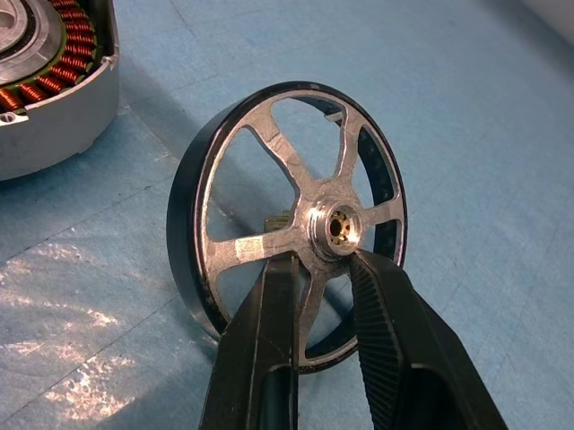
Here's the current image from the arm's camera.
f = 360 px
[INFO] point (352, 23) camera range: 253 mm.
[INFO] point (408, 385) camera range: 61 mm.
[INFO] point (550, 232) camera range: 224 mm.
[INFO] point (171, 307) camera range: 114 mm.
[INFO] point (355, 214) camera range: 104 mm.
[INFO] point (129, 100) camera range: 145 mm.
